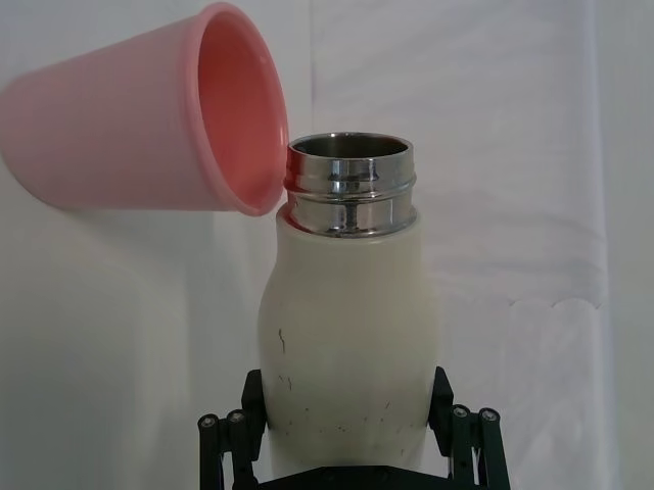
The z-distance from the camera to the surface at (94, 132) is 11.8 cm.
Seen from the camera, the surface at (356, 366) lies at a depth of 12.4 cm.
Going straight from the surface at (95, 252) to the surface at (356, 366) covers 12.3 cm.
